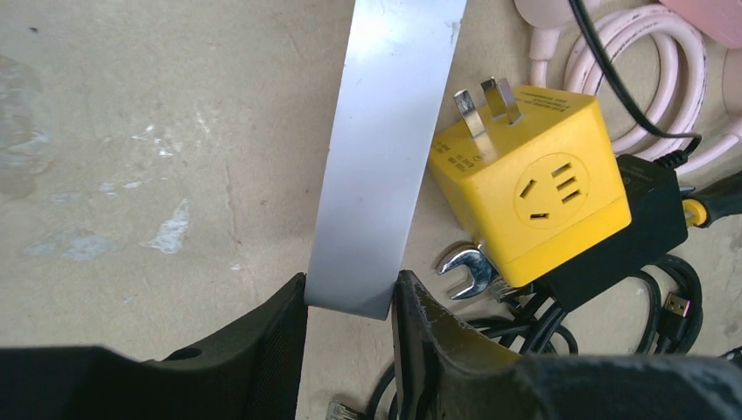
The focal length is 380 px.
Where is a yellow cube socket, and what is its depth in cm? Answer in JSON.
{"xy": [521, 162], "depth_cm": 13.5}
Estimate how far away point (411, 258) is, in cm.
21.0
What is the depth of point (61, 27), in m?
0.144
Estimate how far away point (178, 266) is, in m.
0.184
